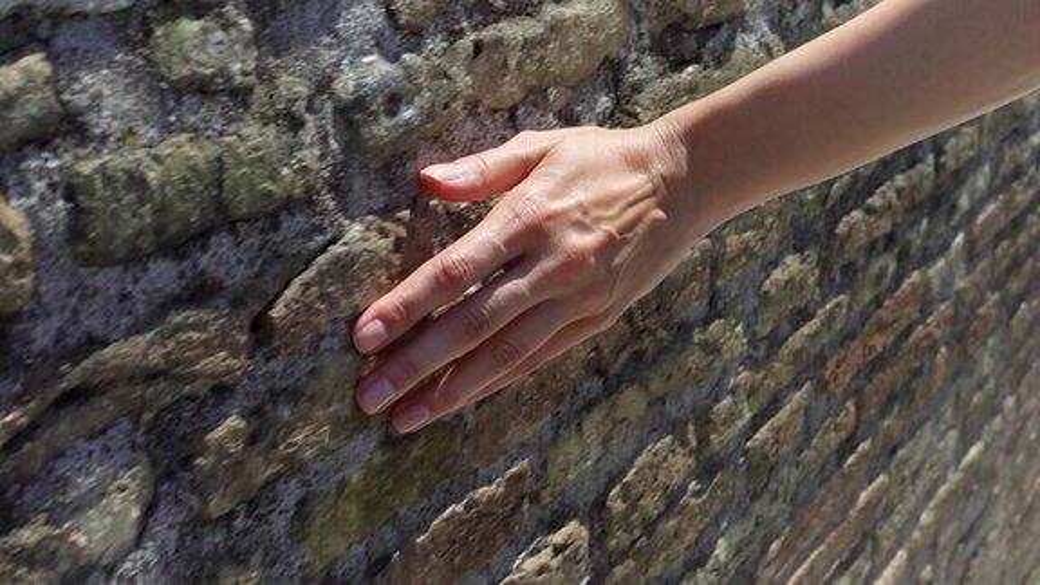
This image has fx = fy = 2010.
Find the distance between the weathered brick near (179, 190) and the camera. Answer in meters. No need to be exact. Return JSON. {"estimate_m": 0.80}
